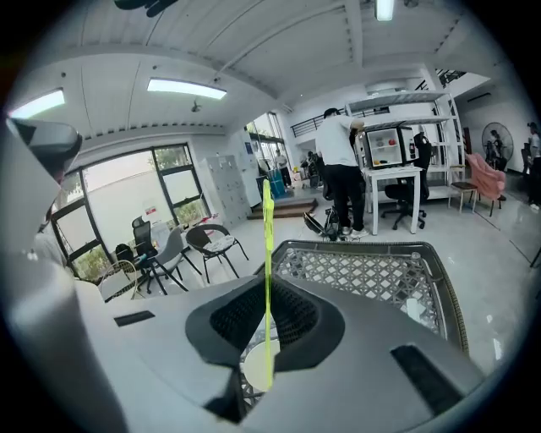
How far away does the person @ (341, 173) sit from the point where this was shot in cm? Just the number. 128
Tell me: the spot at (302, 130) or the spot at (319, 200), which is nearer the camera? spot at (319, 200)
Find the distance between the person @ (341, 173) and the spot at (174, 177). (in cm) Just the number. 348
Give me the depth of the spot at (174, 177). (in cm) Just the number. 265
